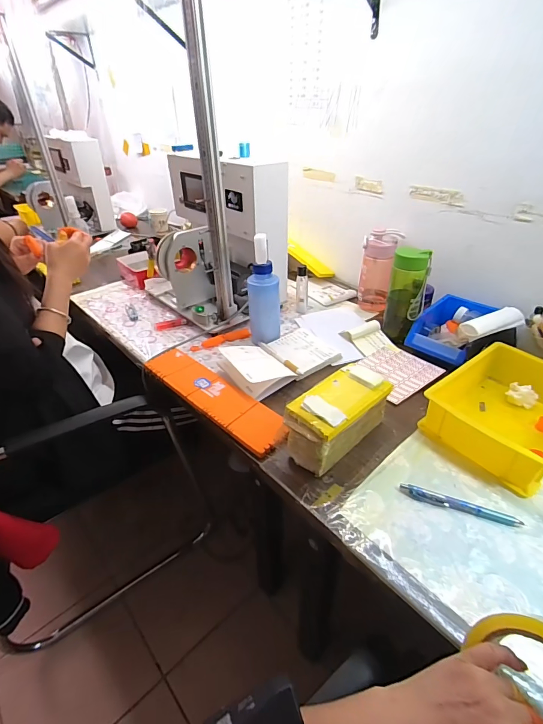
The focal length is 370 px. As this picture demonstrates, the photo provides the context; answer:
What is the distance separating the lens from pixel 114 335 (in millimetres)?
869

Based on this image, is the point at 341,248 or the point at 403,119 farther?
the point at 341,248

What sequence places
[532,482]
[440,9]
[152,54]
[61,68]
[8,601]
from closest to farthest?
1. [532,482]
2. [440,9]
3. [8,601]
4. [152,54]
5. [61,68]

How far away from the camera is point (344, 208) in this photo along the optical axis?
96.1 cm

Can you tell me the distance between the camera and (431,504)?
1.552 feet

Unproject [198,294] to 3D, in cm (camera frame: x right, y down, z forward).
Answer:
(-18.3, -16.8, 91.6)

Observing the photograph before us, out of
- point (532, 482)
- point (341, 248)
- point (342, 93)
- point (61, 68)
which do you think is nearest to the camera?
point (532, 482)

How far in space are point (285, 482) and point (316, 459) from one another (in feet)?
0.177

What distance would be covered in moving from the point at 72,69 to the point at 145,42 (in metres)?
0.638

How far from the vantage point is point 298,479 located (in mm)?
512

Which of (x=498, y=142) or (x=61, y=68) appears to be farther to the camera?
(x=61, y=68)

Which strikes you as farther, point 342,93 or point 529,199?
point 342,93

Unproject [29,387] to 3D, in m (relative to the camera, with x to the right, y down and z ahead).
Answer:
(-0.437, 0.046, 0.662)

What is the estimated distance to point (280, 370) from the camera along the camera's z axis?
699 millimetres

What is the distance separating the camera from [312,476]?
51.4cm

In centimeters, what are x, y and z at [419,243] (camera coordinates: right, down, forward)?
(34.0, -27.3, 84.2)

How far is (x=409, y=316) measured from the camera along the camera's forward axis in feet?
2.456

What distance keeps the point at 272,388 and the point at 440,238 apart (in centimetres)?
50.8

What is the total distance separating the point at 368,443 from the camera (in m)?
0.566

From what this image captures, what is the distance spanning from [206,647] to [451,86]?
52.14 inches

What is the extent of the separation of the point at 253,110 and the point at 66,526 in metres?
1.314

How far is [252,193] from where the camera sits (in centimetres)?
74.6

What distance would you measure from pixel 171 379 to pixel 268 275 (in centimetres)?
28.1
